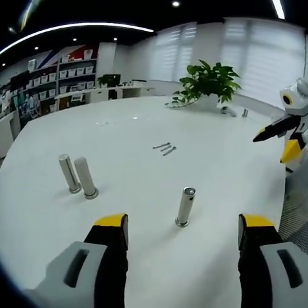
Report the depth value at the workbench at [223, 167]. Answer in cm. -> About 27.8 cm.
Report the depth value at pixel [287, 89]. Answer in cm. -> About 14.8 cm.
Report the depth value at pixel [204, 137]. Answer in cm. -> About 42.1 cm.
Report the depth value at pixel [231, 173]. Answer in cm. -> About 25.9 cm.
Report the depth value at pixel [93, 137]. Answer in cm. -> About 39.2 cm.
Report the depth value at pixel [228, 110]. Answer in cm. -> About 81.8 cm.
